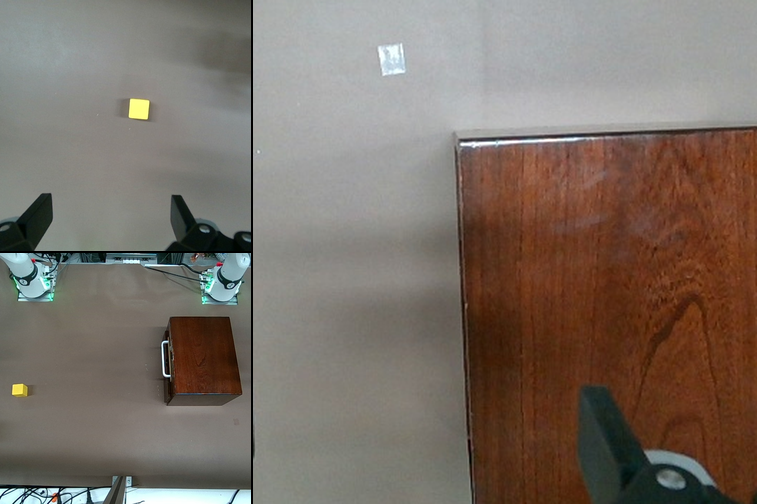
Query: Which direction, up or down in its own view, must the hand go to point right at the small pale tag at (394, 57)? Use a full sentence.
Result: Judging by the wrist camera, the tool tip reaches alignment with the small pale tag at (394, 57) by moving up.
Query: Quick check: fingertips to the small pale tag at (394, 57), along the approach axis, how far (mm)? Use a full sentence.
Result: Moving straight along its axis, the tool tip reaches the level of the small pale tag at (394, 57) after 413 millimetres.
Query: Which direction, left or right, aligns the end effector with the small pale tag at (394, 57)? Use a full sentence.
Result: To reach the small pale tag at (394, 57), the hand has to go left.
